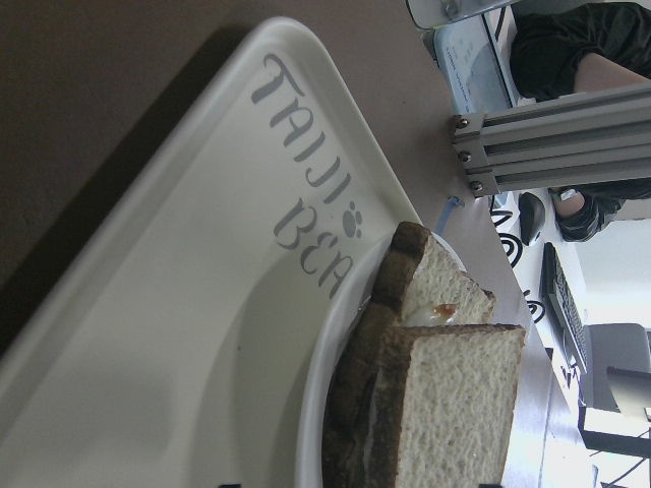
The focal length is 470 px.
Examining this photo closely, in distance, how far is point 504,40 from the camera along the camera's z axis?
0.853m

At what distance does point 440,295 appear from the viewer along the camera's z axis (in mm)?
238

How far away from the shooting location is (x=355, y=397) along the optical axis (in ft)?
0.688

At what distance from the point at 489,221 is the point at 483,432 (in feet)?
0.835

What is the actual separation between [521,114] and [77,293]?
1.074 feet

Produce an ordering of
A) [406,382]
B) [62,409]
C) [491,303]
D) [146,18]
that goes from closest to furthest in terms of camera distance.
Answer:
1. [62,409]
2. [146,18]
3. [406,382]
4. [491,303]

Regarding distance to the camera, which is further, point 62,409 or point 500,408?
point 500,408

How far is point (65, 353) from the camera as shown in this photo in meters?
0.133

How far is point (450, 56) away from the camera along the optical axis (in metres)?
0.594

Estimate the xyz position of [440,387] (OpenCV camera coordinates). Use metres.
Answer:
(0.049, 0.061, 0.203)

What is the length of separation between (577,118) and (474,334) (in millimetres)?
192

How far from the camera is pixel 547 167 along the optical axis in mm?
357

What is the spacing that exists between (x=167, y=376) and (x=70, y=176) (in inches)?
2.81

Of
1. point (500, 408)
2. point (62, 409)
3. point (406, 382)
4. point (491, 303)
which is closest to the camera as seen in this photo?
point (62, 409)

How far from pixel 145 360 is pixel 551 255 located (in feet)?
3.524

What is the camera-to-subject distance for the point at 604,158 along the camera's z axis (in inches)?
13.11

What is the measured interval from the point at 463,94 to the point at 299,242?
486 millimetres

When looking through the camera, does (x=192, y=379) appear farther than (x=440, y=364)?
No

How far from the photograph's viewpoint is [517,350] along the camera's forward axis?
9.96 inches

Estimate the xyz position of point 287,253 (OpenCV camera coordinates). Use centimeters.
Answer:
(-1.7, 0.3, 21.3)

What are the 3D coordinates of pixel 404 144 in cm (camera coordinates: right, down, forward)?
(5.2, -6.7, 31.2)

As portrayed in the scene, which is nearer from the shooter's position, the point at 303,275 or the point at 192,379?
the point at 192,379

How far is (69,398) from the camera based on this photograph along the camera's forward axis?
133 millimetres
